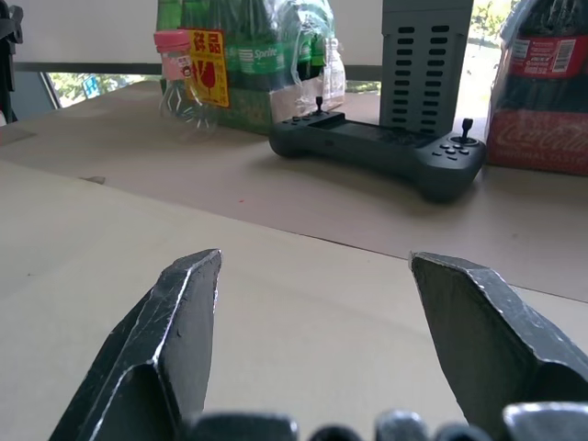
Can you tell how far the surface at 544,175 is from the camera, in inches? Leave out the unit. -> 12.8
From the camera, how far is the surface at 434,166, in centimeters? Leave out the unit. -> 27.7
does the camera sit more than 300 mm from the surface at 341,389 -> no
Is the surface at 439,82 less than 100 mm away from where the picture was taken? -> no
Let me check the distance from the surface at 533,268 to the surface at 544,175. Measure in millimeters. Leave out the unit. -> 143
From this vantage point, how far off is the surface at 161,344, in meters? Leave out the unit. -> 0.061
